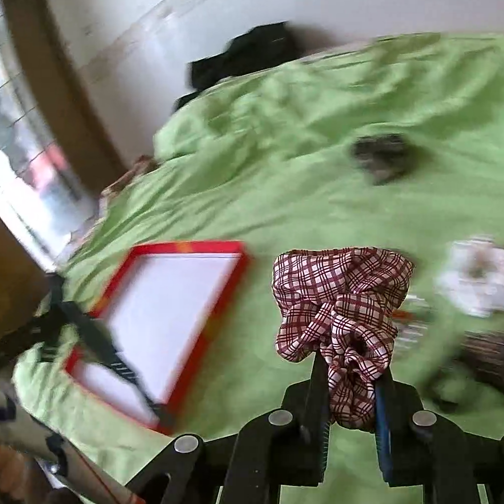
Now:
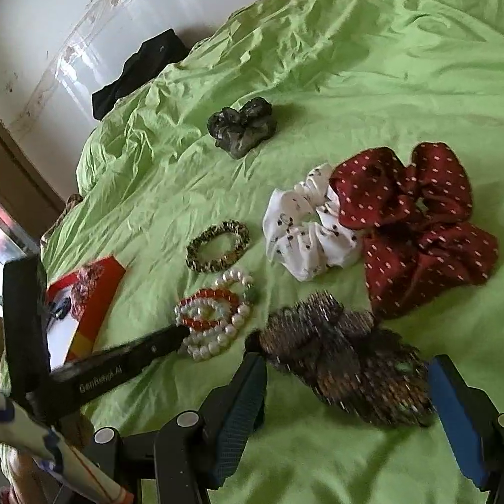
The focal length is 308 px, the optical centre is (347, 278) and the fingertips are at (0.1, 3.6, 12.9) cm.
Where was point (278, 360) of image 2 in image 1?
[487, 369]
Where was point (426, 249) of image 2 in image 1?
out of view
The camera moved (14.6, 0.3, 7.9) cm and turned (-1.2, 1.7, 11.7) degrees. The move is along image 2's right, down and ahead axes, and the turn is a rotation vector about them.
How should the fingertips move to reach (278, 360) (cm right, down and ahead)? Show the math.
Match in image 1: (487, 369)
Lens distortion: too large to triangulate
Depth by eye ≈ 12.9 cm
Right of the camera ≈ -3.0 cm
Down from the camera ≈ 3.6 cm
Offset = (right, down, depth) − fingertips = (-3.0, 3.6, 12.9) − (0.1, 3.6, 12.9) = (-3.1, 0.0, 0.0) cm
Between the fingers? maybe
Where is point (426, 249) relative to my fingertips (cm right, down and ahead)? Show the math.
Match in image 1: out of view, so can't triangulate
Depth by eye ≈ 15.2 cm
Right of the camera = (x − centre x) × depth ÷ focal length = (426 − 347) × 15.2 ÷ 308 = 3.9 cm
Down from the camera = (y − centre y) × depth ÷ focal length = (249 − 278) × 15.2 ÷ 308 = -1.4 cm
Offset = (right, down, depth) − fingertips = (3.9, -1.4, 15.2) − (0.1, 3.6, 12.9) = (3.8, -5.0, 2.3) cm
Between the fingers? no
